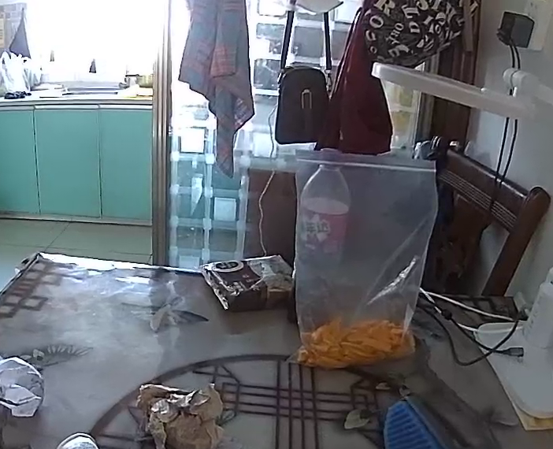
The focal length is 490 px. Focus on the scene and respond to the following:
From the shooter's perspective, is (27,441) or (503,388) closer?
(27,441)

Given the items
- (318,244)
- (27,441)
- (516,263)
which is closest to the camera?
(27,441)

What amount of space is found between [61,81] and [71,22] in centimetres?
41.5

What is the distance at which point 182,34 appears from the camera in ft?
3.711

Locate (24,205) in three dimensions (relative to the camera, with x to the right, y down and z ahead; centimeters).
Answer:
(-155.1, -13.7, 271.7)

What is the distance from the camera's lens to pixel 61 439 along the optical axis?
42.8cm

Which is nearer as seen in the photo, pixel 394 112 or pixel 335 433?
pixel 335 433

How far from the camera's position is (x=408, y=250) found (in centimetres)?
61.4

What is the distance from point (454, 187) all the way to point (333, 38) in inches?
17.76

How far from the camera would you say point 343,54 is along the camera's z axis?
3.629 ft

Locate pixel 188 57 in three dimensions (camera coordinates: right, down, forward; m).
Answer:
(-0.197, -0.402, 1.096)

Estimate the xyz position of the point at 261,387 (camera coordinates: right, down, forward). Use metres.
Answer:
(-0.014, 0.193, 0.553)

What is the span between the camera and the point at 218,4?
3.414 ft

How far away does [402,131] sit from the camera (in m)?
1.231

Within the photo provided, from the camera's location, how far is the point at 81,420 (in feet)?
1.504

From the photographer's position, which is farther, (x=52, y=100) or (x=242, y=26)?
(x=52, y=100)

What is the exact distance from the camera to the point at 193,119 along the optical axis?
1.216 meters

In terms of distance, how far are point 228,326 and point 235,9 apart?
0.754m

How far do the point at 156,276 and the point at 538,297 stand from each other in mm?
607

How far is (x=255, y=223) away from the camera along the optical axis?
1.300 m

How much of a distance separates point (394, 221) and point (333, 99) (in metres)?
0.576

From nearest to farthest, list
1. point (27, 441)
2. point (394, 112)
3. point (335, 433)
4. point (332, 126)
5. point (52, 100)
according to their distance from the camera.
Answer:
point (27, 441)
point (335, 433)
point (332, 126)
point (394, 112)
point (52, 100)

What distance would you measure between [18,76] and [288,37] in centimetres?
232.2
